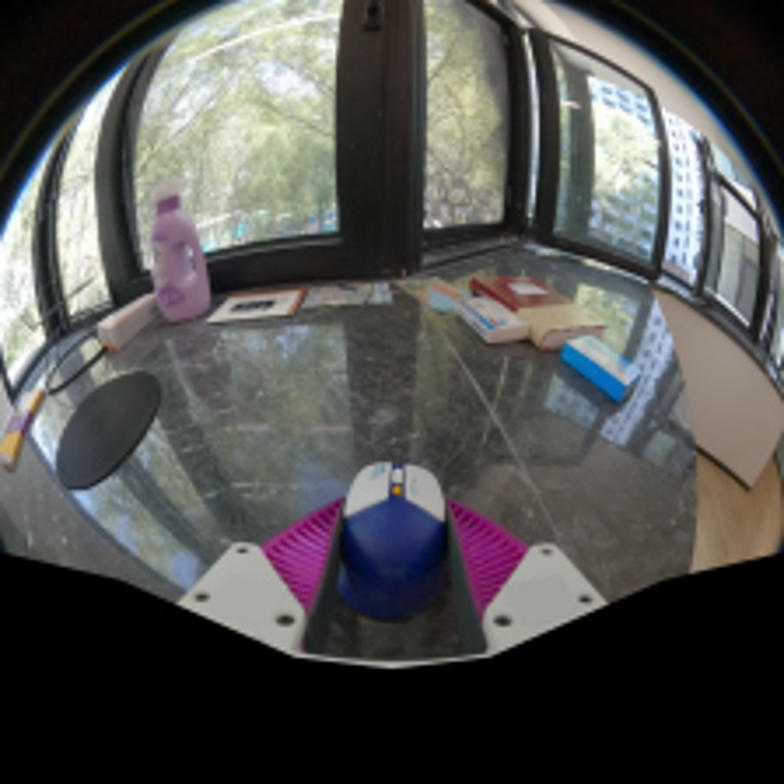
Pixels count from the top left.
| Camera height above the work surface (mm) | 191 |
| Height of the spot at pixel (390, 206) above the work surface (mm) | 149 |
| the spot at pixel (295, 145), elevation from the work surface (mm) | 294 |
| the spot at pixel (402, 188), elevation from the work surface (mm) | 185 |
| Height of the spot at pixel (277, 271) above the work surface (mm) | 35 |
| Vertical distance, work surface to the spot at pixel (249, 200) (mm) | 188 |
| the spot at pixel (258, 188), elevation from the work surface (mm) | 212 |
